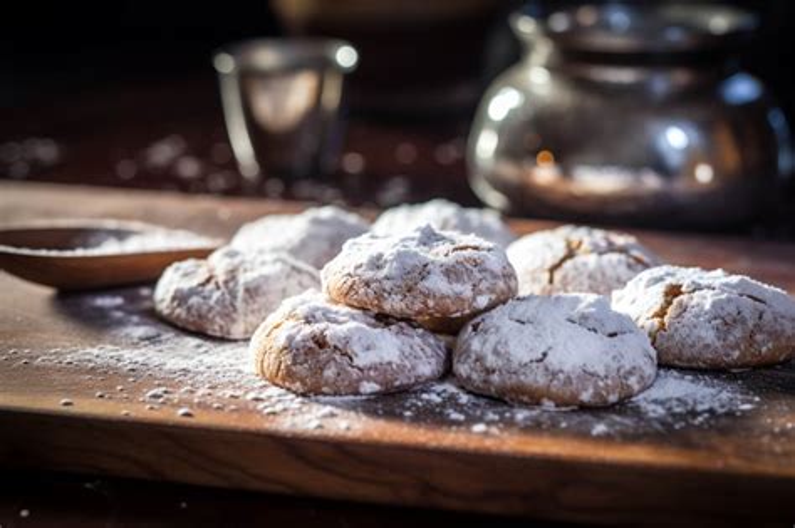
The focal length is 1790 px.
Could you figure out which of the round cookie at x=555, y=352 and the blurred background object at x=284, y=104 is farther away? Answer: blurred background object
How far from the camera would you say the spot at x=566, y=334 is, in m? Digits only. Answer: 0.494
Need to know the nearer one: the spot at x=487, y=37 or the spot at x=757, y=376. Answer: spot at x=757, y=376
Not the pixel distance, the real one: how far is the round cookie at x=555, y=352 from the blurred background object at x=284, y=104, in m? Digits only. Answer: 0.357
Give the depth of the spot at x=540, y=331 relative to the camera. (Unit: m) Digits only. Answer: 0.494
